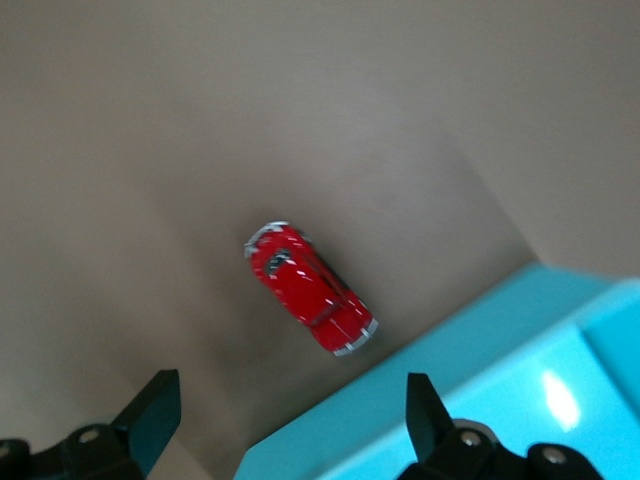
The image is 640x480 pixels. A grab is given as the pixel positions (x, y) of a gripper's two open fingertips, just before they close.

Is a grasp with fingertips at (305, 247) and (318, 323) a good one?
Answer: No

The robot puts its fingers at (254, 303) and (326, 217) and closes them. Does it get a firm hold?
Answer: Yes

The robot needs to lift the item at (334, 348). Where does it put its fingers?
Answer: [[283, 311], [341, 260]]

